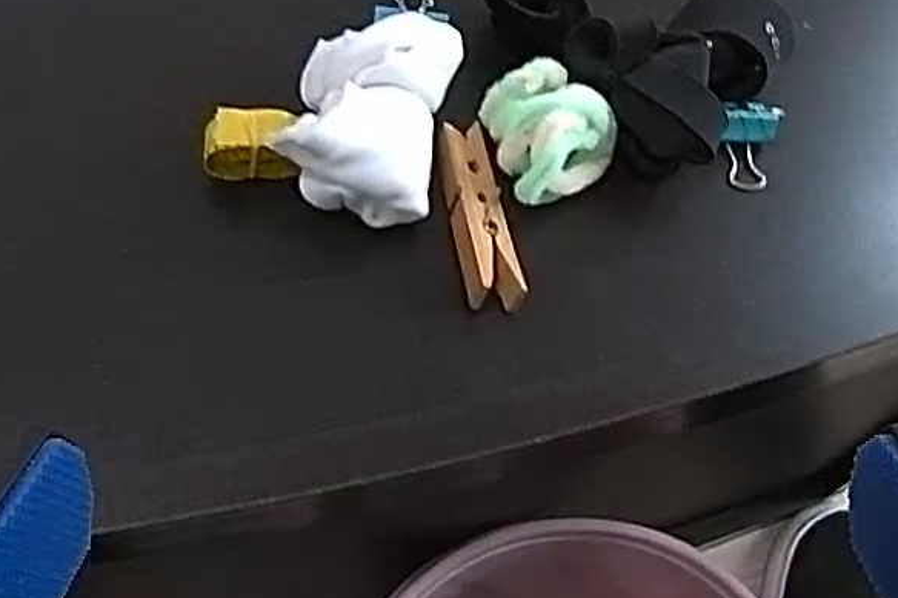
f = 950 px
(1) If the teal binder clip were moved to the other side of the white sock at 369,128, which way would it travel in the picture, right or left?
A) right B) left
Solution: B
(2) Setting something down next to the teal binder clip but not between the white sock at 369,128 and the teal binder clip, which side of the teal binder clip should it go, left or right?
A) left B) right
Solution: B
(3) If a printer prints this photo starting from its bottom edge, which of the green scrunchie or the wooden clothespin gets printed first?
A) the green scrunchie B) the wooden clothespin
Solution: B
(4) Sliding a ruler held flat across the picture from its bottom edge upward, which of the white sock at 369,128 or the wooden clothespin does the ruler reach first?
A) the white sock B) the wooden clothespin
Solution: B
